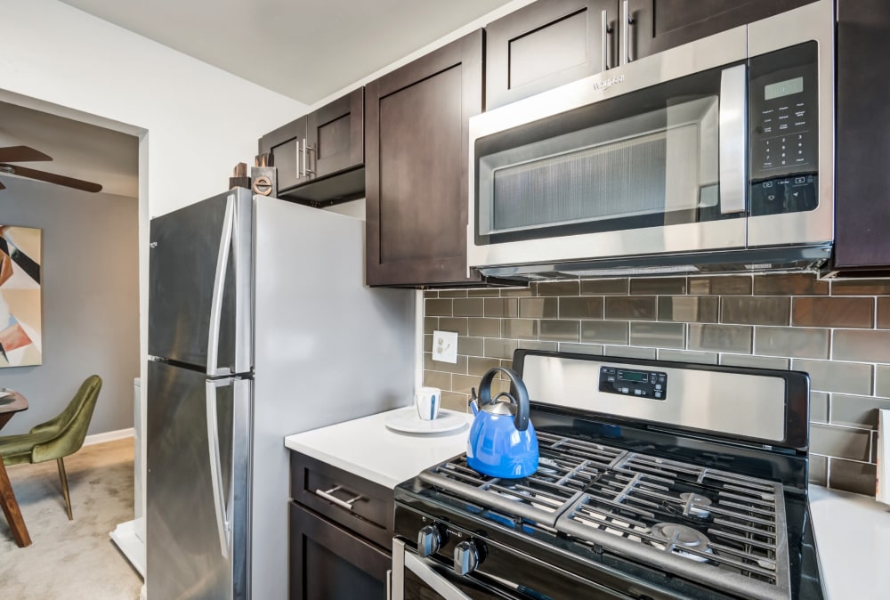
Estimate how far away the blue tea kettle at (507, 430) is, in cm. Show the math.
Opposite edges: (503, 367), (503, 479)
Physical size ≈ 25.9 cm
Apparent size = 479 − 367 = 112 px
Focal length ≈ 430 px
Distance = focal length × physical size / apparent size = 430 × 25.9 / 112 = 99.4 cm
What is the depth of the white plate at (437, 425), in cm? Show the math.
Opposite edges: (385, 417), (468, 425)
Physical size ≈ 29.2 cm
Apparent size = √((468 − 385)² + (425 − 417)²) = 83 px
Distance = focal length × physical size / apparent size = 430 × 29.2 / 83 = 151.3 cm
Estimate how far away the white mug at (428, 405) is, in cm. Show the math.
Opposite edges: (428, 387), (428, 420)
Physical size ≈ 12.0 cm
Apparent size = 420 − 387 = 33 px
Distance = focal length × physical size / apparent size = 430 × 12.0 / 33 = 156.4 cm
